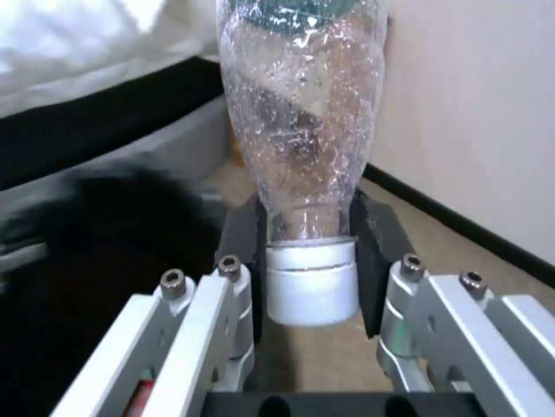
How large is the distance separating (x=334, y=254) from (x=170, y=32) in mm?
797

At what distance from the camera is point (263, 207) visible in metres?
0.120

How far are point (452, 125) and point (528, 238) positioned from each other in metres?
0.319

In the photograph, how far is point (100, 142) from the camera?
765mm

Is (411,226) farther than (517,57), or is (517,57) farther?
(411,226)

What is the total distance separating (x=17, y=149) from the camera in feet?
2.117

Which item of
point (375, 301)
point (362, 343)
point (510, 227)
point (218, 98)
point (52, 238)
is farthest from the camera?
point (218, 98)

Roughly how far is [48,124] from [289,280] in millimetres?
807

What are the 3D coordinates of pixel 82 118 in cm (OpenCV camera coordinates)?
(-49.7, -17.2, 71.6)

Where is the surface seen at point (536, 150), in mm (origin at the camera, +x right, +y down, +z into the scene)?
(681, -114, 740)

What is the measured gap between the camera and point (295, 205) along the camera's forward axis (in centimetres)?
11.0

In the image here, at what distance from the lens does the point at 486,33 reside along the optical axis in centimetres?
73.8

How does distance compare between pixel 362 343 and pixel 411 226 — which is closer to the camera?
pixel 362 343

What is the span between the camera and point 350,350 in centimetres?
66.5

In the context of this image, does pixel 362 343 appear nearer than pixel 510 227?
Yes

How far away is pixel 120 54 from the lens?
0.701 metres

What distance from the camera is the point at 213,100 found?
1.016 m

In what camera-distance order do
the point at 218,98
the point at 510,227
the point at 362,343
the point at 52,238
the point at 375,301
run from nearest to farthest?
the point at 375,301, the point at 52,238, the point at 362,343, the point at 510,227, the point at 218,98

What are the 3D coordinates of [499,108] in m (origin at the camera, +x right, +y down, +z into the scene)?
(0.605, -0.205, 0.765)

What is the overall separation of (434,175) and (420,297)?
3.232 ft

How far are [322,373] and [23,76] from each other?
2.592ft

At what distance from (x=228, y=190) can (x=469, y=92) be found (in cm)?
77.5

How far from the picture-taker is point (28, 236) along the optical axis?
265 millimetres
